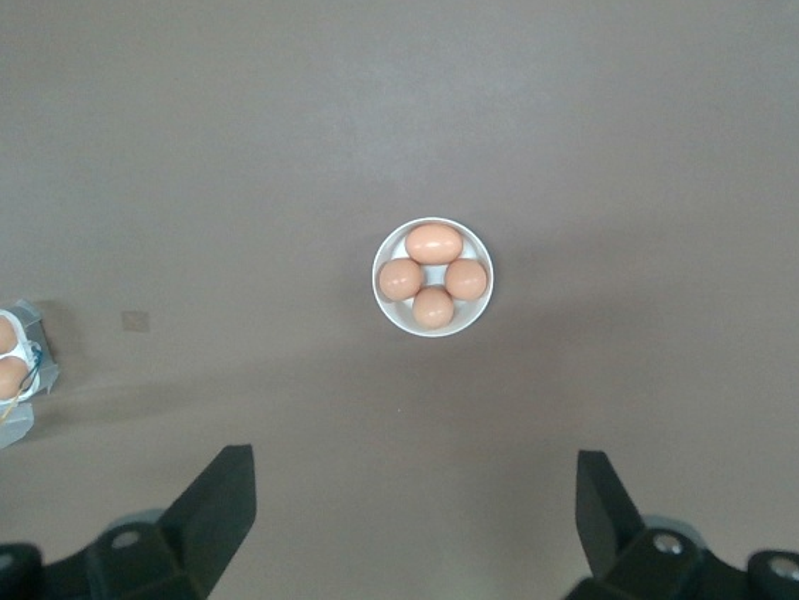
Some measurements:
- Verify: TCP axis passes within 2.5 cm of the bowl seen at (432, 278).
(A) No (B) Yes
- (B)
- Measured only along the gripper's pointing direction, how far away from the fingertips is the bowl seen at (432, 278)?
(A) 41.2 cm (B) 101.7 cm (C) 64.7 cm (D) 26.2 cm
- (A)
